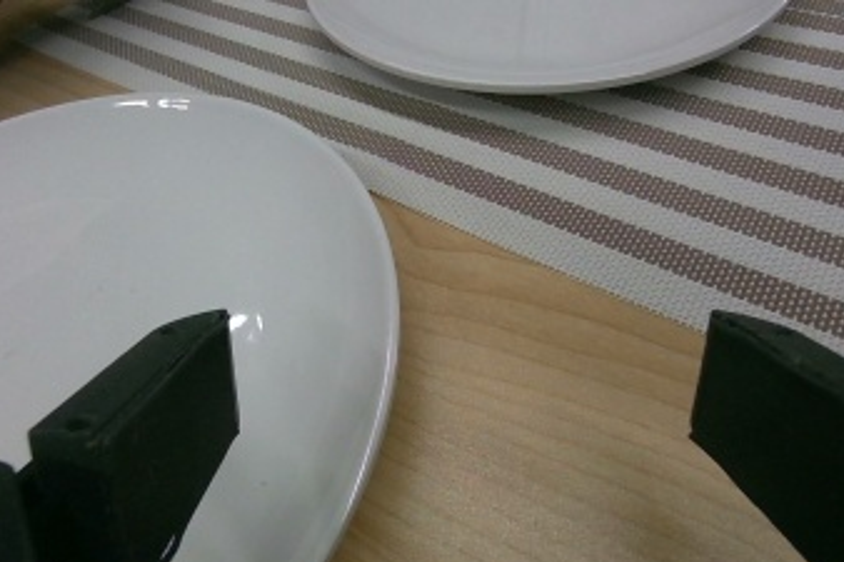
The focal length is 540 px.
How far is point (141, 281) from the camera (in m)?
0.164
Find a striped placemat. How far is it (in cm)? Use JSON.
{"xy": [730, 186], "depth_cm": 16.5}
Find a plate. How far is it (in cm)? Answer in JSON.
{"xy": [510, 46], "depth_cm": 21.2}
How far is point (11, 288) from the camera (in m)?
0.168
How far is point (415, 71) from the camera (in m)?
0.187
